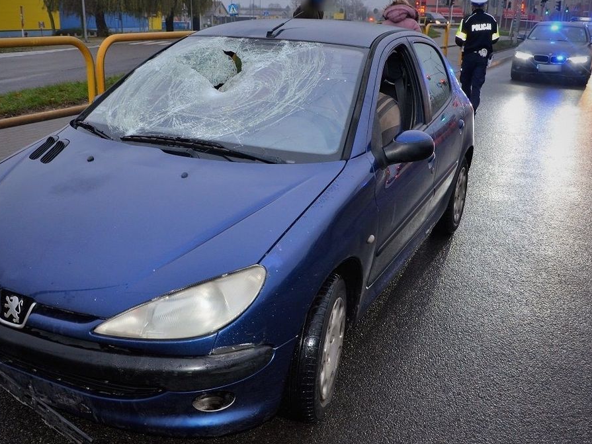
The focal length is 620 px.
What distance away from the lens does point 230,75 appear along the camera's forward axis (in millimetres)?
3443

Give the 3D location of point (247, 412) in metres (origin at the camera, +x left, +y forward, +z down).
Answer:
(0.17, 2.18, 0.67)

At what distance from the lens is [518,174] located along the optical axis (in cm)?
712

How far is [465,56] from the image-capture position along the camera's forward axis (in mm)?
10038

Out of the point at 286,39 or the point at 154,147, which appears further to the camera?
the point at 286,39

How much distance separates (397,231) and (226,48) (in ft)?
4.80

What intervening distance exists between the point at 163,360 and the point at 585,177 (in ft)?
20.8

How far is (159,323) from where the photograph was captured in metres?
1.99

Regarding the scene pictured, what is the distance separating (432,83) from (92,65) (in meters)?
4.09

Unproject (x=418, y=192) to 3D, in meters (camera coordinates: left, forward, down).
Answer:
(-0.69, 3.52, -0.17)

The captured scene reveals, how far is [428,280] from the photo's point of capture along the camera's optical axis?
4.18 meters

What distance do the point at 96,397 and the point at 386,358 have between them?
1594mm

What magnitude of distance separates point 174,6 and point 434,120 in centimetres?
4209

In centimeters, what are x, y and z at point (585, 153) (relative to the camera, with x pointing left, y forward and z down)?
(-384, 829, -91)

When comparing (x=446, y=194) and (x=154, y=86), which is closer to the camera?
(x=154, y=86)

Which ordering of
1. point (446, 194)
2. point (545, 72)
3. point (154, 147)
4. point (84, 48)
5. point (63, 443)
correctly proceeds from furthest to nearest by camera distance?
1. point (545, 72)
2. point (84, 48)
3. point (446, 194)
4. point (154, 147)
5. point (63, 443)

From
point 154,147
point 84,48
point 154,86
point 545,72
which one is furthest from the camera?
point 545,72

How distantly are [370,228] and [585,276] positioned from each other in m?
2.31

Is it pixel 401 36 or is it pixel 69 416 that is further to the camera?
pixel 401 36

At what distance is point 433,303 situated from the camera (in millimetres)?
3844

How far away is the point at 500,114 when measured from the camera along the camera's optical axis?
1129cm

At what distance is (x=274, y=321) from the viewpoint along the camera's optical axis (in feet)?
7.04

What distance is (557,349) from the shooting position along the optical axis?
3361 mm
